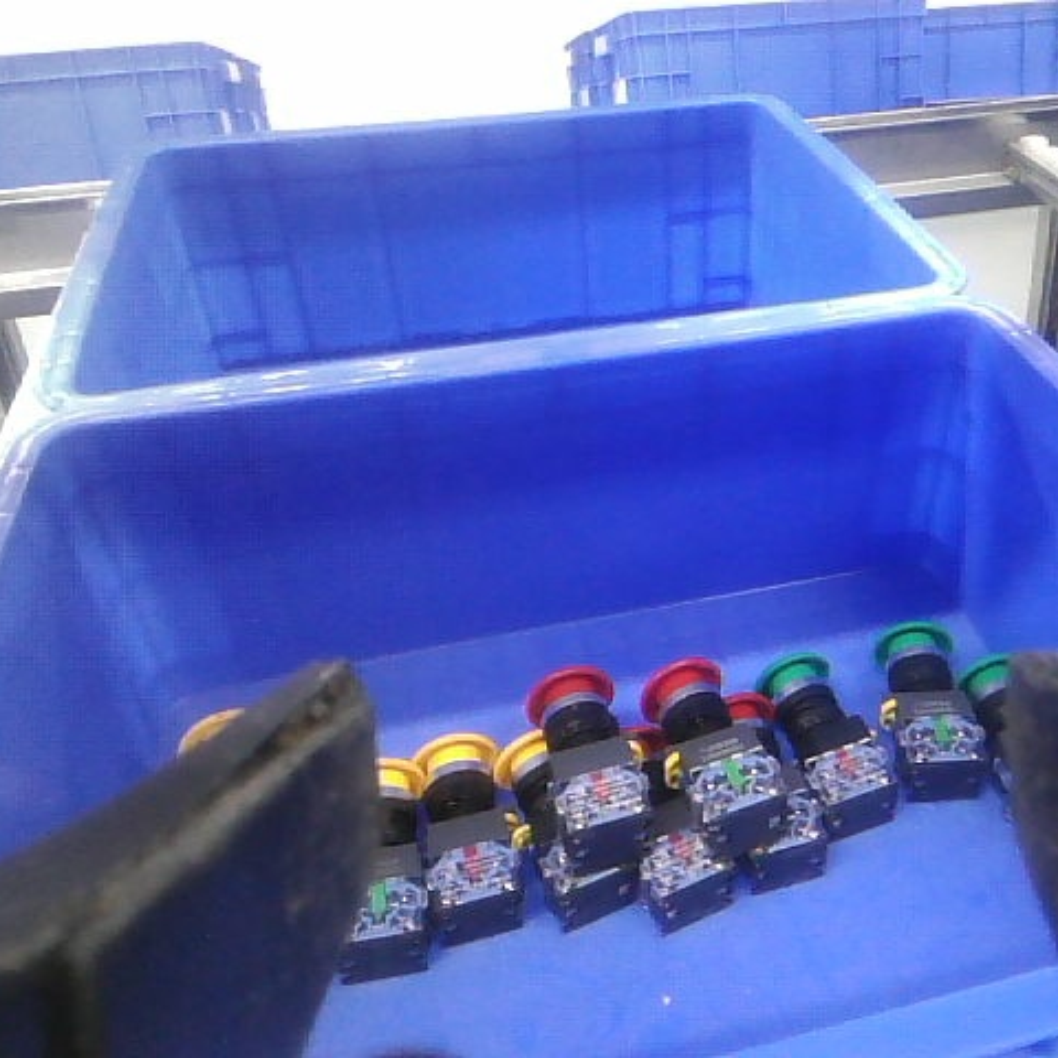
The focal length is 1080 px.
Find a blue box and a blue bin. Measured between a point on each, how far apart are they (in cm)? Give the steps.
Blue box: pixel (252, 263), depth ≈ 73.5 cm
Blue bin: pixel (741, 494), depth ≈ 53.9 cm
Gap in the image plane ≈ 35.6 cm
Depth gap = 73.5 - 53.9 = 19.6 cm
Straight-line distance = sqrt(gap in the image plane^2 + depth gap^2) = sqrt(35.6^2 + 19.6^2) = 40.6 cm
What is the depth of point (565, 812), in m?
0.407
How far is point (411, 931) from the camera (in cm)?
40.1
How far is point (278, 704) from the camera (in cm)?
9.6
